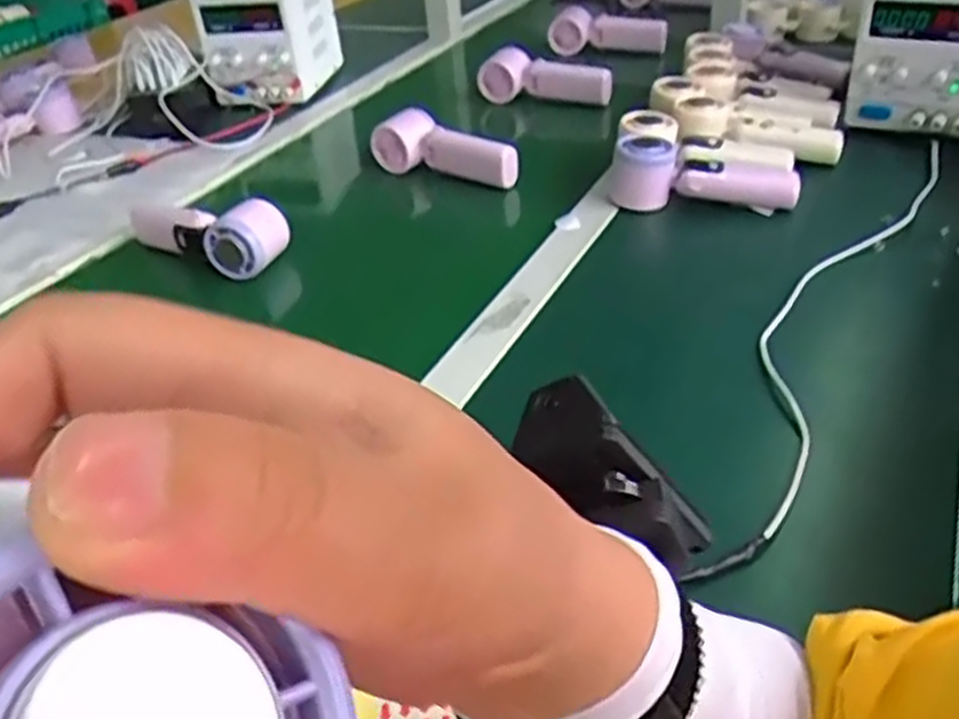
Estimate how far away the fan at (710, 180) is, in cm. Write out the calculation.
Edges: (608, 174), (798, 174)
Actual size ≈ 17.6 cm
Size in pixels = 798 − 608 = 190 px
Focal length ≈ 840 px
Distance = focal length × actual size / size in pixels = 840 × 17.6 / 190 = 77.8 cm
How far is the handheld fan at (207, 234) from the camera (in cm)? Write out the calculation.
Edges: (136, 239), (291, 229)
Actual size ≈ 14.2 cm
Size in pixels = √((291 − 136)² + (239 − 229)²) = 155 px
Distance = focal length × actual size / size in pixels = 840 × 14.2 / 155 = 77.0 cm
